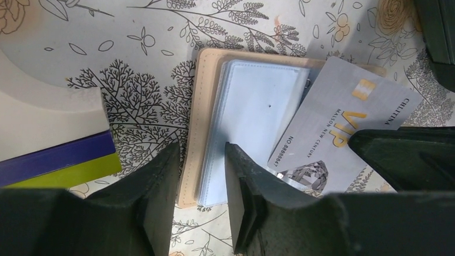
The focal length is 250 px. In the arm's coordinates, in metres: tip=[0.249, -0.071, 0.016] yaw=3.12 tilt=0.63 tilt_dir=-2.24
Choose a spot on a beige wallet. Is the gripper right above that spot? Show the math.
Beige wallet: pixel (250, 109)
Where the gripper would land: (201, 147)
Gap right in the picture ~ 0.031 m
Gap up in the picture ~ 0.021 m
Picture right, in the arm's axes = (cos(yaw), sin(yaw)) = (cos(3.12), sin(3.12)) = (-1.000, 0.022)
Picture up, in the arm's axes = (-sin(yaw), cos(yaw)) = (-0.022, -1.000)
Move = gap right * picture right + gap up * picture up = 0.031 * (-1.000, 0.022) + 0.021 * (-0.022, -1.000) = (-0.031, -0.020) m
New position = tip + move = (0.249, -0.071) + (-0.031, -0.020) = (0.218, -0.091) m
Distance to move = sqrt((-0.031)**2 + (-0.020)**2) = 0.037 m
Lined up (within 0.02 m)? 0.037 >= 0.02, so no
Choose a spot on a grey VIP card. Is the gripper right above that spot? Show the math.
Grey VIP card: pixel (338, 132)
Where the gripper would land: (201, 147)
Gap right in the picture ~ 0.086 m
Gap up in the picture ~ 0.004 m
Picture right, in the arm's axes = (cos(yaw), sin(yaw)) = (cos(3.12), sin(3.12)) = (-1.000, 0.022)
Picture up, in the arm's axes = (-sin(yaw), cos(yaw)) = (-0.022, -1.000)
Move = gap right * picture right + gap up * picture up = 0.086 * (-1.000, 0.022) + 0.004 * (-0.022, -1.000) = (-0.086, -0.002) m
New position = tip + move = (0.249, -0.071) + (-0.086, -0.002) = (0.163, -0.073) m
Distance to move = sqrt((-0.086)**2 + (-0.002)**2) = 0.086 m
Lined up (within 0.02 m)? 0.086 >= 0.02, so no
